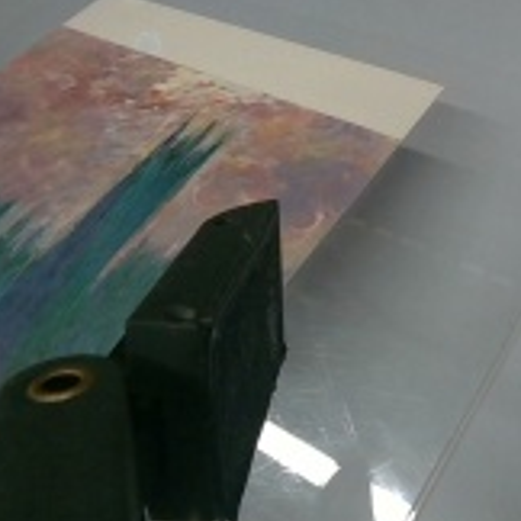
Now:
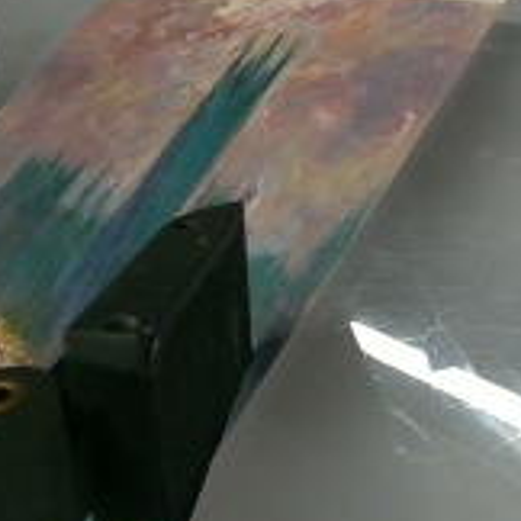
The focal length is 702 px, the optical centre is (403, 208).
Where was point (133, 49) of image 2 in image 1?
[69, 101]
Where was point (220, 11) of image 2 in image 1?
[158, 85]
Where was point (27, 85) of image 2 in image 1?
out of view
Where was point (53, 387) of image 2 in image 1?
on the gripper
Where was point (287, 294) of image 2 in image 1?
hidden
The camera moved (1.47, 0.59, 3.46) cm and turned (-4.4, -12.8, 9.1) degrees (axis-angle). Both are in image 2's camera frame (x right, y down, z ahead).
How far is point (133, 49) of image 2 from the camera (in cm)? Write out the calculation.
Same point in image 1: (69, 101)
Lens distortion: small
With the camera's turn undone = (69, 101) rotated by (4.4, 12.8, -9.1) degrees = (227, 95)
Shift in x = 227 - 133 = 94 px
Pixels from centre = 227 - 403 = -176 px
Depth = (focal length * move right - pixels from centre * move ahead) / shift = (702 * 1.47 - (-176) * 3.46) / 94 = (1031.94 - (-608.96)) / 94 = 1640.9 / 94 = 17.5 cm
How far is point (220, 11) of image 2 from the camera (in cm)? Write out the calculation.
Same point in image 1: (158, 85)
Lens distortion: small
With the camera's turn undone = (158, 85) rotated by (4.4, 12.8, -9.1) degrees = (301, 64)
Shift in x = 301 - 220 = 81 px
Pixels from centre = 301 - 403 = -102 px
Depth = (focal length * move right - pixels from centre * move ahead) / shift = (702 * 1.47 - (-102) * 3.46) / 81 = (1031.94 - (-352.92)) / 81 = 1384.86 / 81 = 17.1 cm
